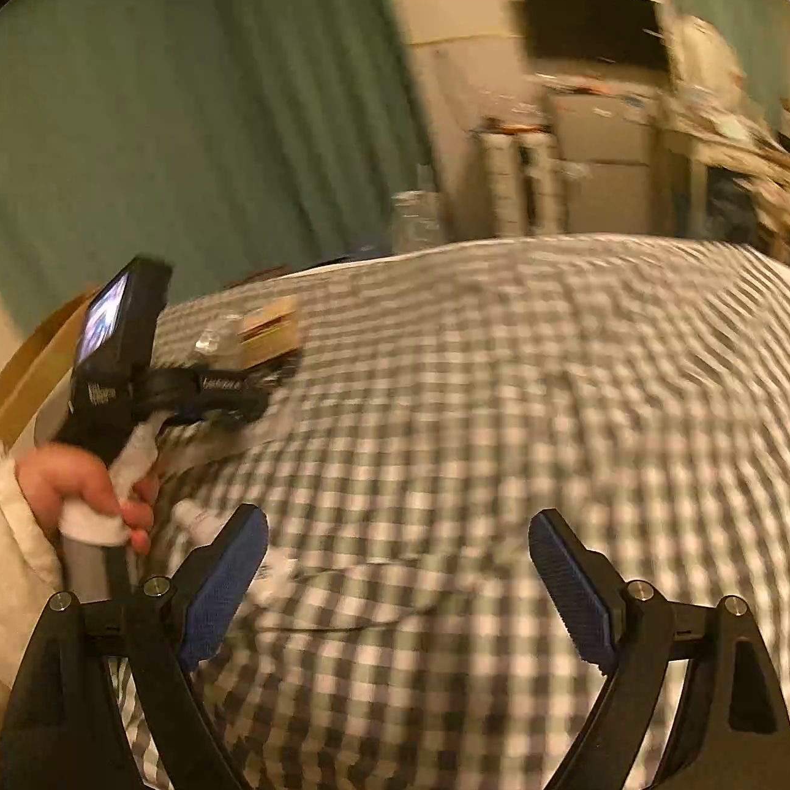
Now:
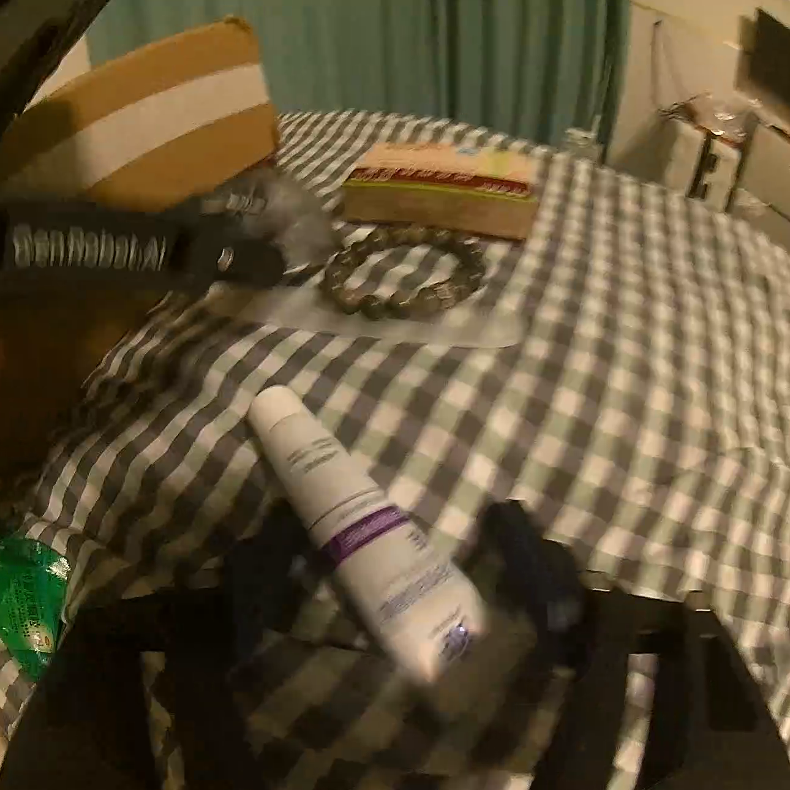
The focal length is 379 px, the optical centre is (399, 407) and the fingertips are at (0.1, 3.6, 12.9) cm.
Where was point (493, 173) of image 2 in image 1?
[263, 321]
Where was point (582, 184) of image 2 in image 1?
[333, 295]
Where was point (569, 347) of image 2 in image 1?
[319, 418]
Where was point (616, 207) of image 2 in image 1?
[357, 300]
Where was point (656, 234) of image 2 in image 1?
[386, 305]
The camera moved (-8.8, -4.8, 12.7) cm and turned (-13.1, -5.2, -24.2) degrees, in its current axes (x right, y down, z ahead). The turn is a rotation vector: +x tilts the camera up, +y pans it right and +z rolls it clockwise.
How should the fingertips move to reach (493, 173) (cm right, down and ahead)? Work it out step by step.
In image 1: (263, 321)
Lens distortion: too large to triangulate
Depth by eye ≈ 17.6 cm
Right of the camera ≈ 5.2 cm
Down from the camera ≈ -13.0 cm
Offset = (right, down, depth) - fingertips = (5.2, -13.0, 17.6) - (0.1, 3.6, 12.9) = (5.1, -16.6, 4.7) cm
If I closed now, would that point be between the fingertips? no
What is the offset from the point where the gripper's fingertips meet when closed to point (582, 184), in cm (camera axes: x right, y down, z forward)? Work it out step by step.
In image 1: (333, 295)
Lens distortion: too large to triangulate
Depth by eye ≈ 21.2 cm
Right of the camera ≈ 13.0 cm
Down from the camera ≈ -15.9 cm
Offset = (right, down, depth) - fingertips = (13.0, -15.9, 21.2) - (0.1, 3.6, 12.9) = (12.9, -19.5, 8.3) cm
If I closed now, would that point be between the fingertips? no
